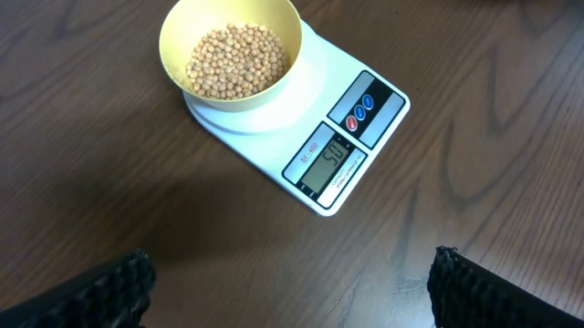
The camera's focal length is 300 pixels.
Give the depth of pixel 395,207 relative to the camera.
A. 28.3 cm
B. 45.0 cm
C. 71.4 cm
A. 28.3 cm
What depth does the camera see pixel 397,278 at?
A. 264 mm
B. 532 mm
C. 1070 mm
A. 264 mm
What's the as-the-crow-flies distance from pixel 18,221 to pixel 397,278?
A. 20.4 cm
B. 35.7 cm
B. 35.7 cm
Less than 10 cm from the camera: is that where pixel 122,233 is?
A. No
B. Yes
A. No
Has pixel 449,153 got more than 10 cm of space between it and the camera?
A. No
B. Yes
B. Yes
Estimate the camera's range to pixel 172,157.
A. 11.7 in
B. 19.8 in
A. 11.7 in
